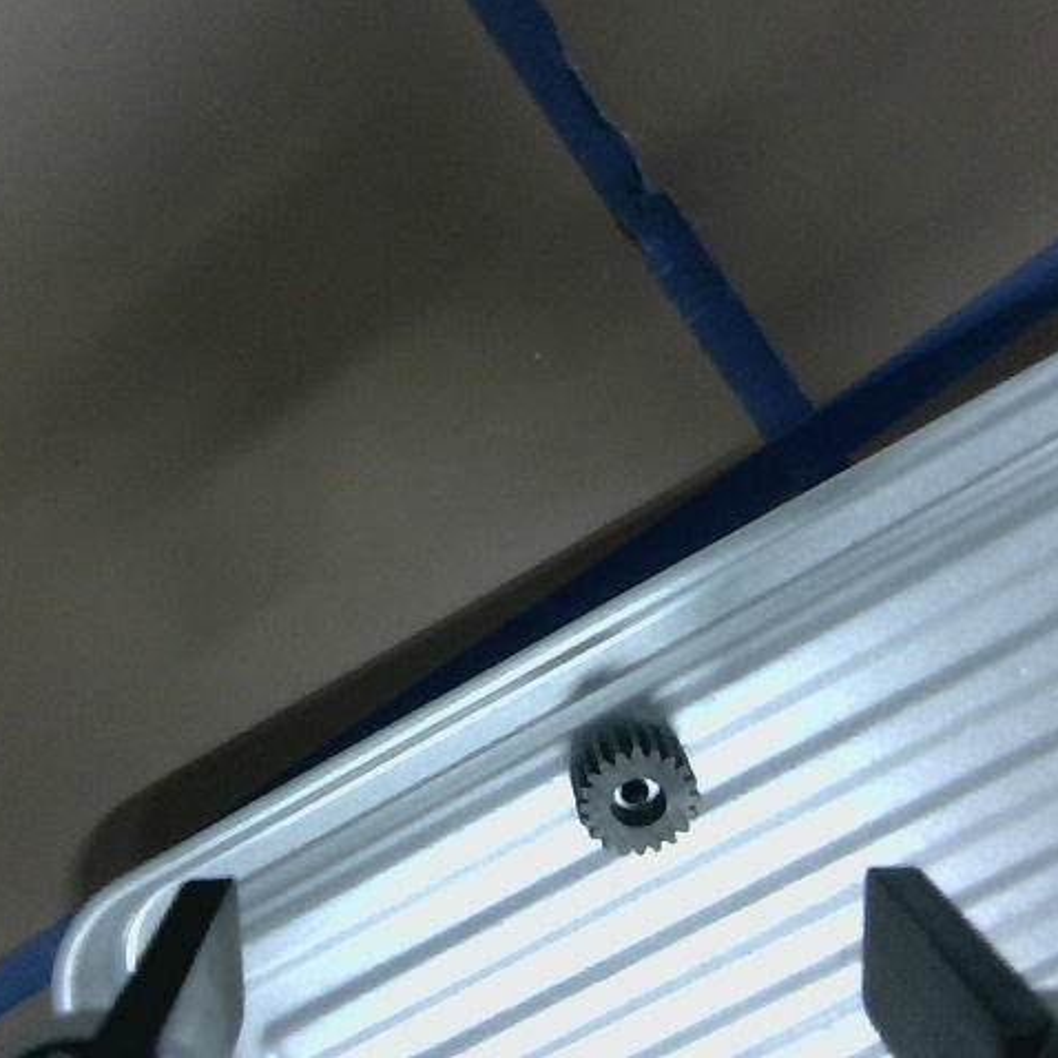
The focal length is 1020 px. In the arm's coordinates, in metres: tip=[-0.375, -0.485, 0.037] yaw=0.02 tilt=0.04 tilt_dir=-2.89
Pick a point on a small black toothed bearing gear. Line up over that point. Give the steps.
Small black toothed bearing gear: pixel (634, 782)
Where the gripper would land: (542, 823)
Error right in the picture ≈ 0.016 m
Error up in the picture ≈ 0.010 m
Picture right, in the arm's axes = (cos(yaw), sin(yaw)) = (cos(0.02), sin(0.02)) = (1.000, 0.020)
Picture up, in the arm's axes = (-sin(yaw), cos(yaw)) = (-0.020, 1.000)
Move = error right × picture right + error up × picture up = 0.016 × (1.000, 0.020) + 0.010 × (-0.020, 1.000) = (0.016, 0.010) m
New position = tip + move = (-0.375, -0.485) + (0.016, 0.010) = (-0.359, -0.475) m
Length of the move = √(0.016² + 0.010²) = 0.019 m
Already lined up (within 0.02 m)? 0.019 < 0.02, so yes
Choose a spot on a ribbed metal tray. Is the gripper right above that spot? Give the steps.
Ribbed metal tray: pixel (915, 669)
Where the gripper would land: (542, 823)
Error right in the picture ≈ 0.067 m
Error up in the picture ≈ 0.029 m
Picture right, in the arm's axes = (cos(yaw), sin(yaw)) = (cos(0.02), sin(0.02)) = (1.000, 0.020)
Picture up, in the arm's axes = (-sin(yaw), cos(yaw)) = (-0.020, 1.000)
Move = error right × picture right + error up × picture up = 0.067 × (1.000, 0.020) + 0.029 × (-0.020, 1.000) = (0.066, 0.030) m
New position = tip + move = (-0.375, -0.485) + (0.066, 0.030) = (-0.309, -0.455) m
Length of the move = √(0.066² + 0.030²) = 0.072 m
Lined up (within 0.02 m)? 0.072 ≥ 0.02, so no
